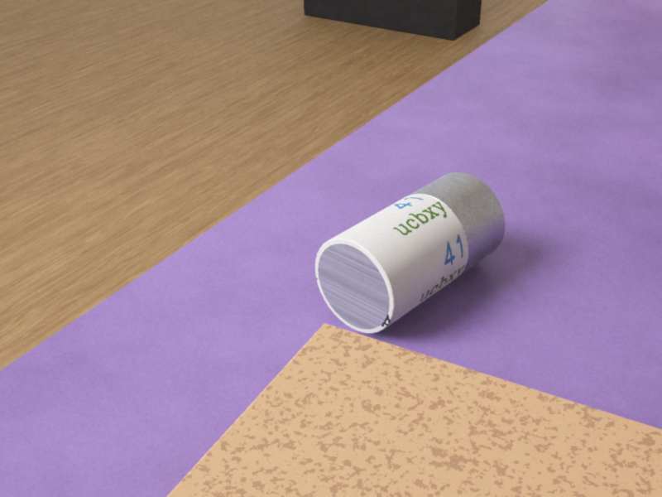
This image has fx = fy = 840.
From this vantage point, how far off is the battery @ 409,251? Roughly is fine.
Approximately 0.21 m

Depth of point 383,286 from the viewer? Roughly is fine.
Approximately 0.20 m

What's the depth of point 449,272 in this frame? Roughly is fine.
Approximately 0.22 m

Give me the direct distance from point 393,259 to point 564,494. Roughly is fine.
Approximately 0.08 m

Is point 393,259 located more distant from the camera compared to point 394,15? (Y/N)
N

How far off is point 564,494 from whoever took this picture? Roughly is fine.
Approximately 0.14 m

Check whether the distance from the camera to point 402,187 is below 0.6 m. (Y/N)
Y

Estimate how far from the lens point 159,17 is. Roughly is fine.
Approximately 2.93 m

